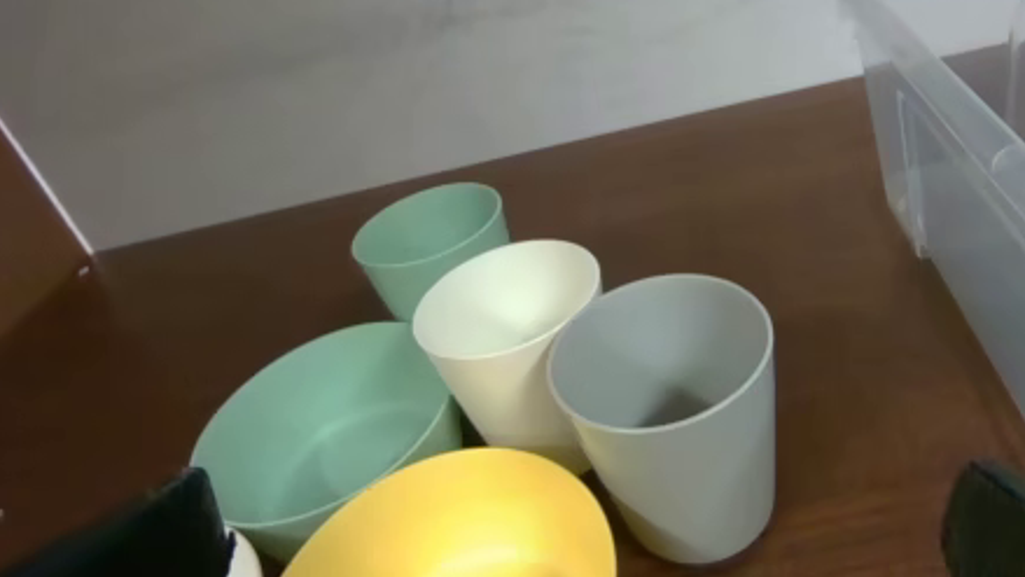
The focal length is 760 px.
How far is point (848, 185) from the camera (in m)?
0.46
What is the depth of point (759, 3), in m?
0.57
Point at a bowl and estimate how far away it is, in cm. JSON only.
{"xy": [458, 564], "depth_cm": 29.1}
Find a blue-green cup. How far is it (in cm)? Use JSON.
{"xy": [442, 225], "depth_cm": 41.0}
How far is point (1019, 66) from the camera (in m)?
0.41
